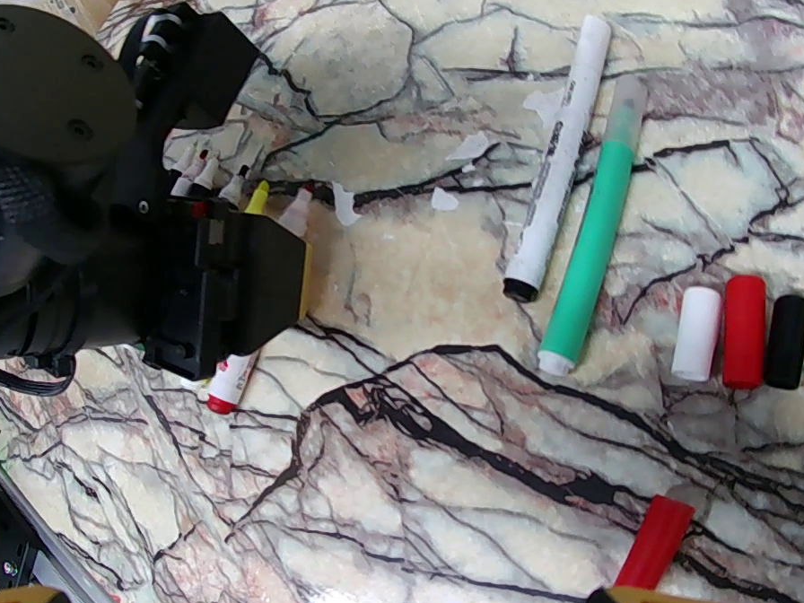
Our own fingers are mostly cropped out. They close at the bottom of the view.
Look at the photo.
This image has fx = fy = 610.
Query: Are the gripper fingertips closer than 14 in to the green pen at 592,248?
Result: yep
Query: Determine the axial distance between the fingertips and the white pen at 559,158. Give it in inches. Reply in plain English.
Result: Ignoring sideways offset, the white pen at 559,158 is ahead of the fingertips along the tool axis by 6.9 in.
Query: Report the horizontal and vertical correction that brings the gripper in line with the white pen at 559,158. Give it in inches. Reply in plain English.
Result: For a straight-on approach to the white pen at 559,158, shift the end effector 3.6 in right and 1.0 in up.
